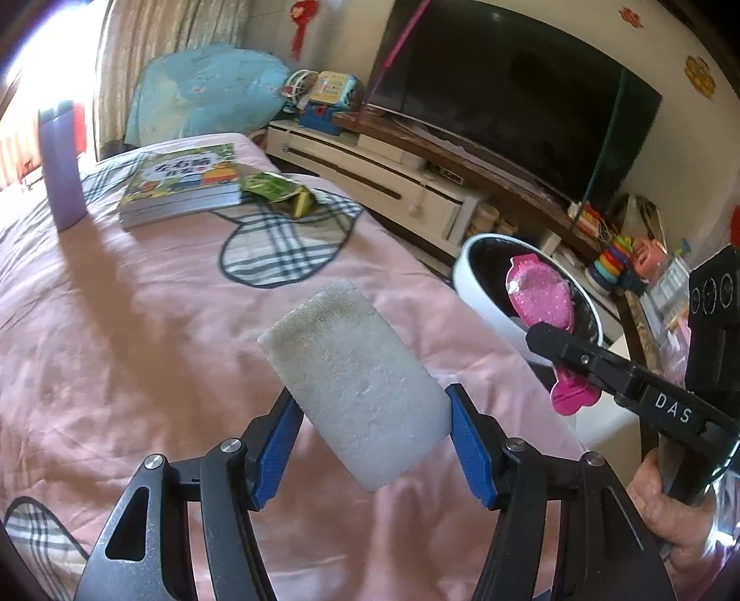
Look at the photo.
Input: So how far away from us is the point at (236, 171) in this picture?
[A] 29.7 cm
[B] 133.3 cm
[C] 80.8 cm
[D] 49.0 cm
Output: A
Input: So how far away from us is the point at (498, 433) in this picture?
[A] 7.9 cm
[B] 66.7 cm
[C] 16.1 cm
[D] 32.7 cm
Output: A
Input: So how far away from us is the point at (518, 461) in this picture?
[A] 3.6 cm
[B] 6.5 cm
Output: B
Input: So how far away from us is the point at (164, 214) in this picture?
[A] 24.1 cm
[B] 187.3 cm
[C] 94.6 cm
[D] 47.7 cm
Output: A
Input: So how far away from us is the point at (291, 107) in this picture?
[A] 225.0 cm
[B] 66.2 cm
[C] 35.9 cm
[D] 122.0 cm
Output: D
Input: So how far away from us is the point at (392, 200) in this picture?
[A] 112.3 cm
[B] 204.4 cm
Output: A
